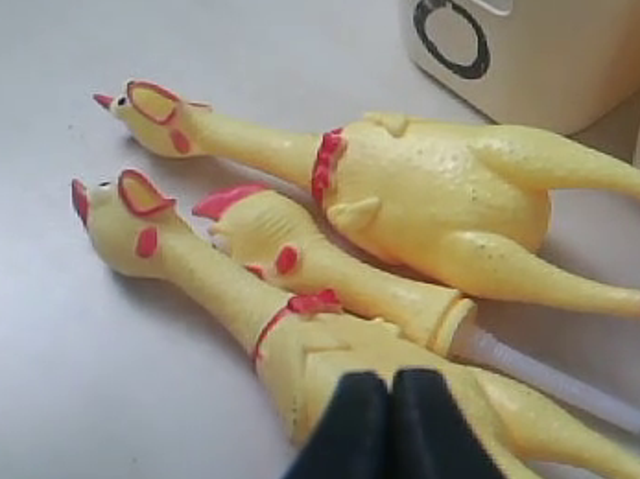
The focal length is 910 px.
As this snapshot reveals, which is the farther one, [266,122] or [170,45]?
[170,45]

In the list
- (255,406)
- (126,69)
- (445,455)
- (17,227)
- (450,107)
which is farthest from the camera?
(126,69)

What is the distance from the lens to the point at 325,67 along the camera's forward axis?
0.610 metres

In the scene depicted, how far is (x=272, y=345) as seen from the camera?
41.8 centimetres

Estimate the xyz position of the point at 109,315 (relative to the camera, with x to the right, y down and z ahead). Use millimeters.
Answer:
(-111, 40, 498)

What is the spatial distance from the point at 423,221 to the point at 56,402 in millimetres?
203

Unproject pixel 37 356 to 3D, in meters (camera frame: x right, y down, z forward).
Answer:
(-0.144, 0.060, 0.486)

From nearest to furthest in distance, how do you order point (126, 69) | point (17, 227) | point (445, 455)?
point (445, 455), point (17, 227), point (126, 69)

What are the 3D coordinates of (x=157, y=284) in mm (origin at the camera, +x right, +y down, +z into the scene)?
(-88, 24, 509)

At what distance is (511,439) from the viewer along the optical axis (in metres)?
0.385

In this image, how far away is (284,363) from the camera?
40.5 centimetres

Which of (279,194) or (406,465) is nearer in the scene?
(406,465)

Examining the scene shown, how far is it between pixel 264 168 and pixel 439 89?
0.474ft

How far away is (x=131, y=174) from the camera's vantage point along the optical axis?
488mm

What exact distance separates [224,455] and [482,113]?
269 mm

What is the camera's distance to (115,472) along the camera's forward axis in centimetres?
44.5

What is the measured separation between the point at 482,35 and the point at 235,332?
0.723ft

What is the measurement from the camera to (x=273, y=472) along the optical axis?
17.30 inches

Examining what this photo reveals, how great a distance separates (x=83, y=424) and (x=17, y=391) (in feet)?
0.135

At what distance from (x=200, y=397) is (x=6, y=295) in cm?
12.7

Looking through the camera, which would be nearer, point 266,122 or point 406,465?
point 406,465

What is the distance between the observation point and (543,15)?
0.470 m

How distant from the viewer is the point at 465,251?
0.442 m
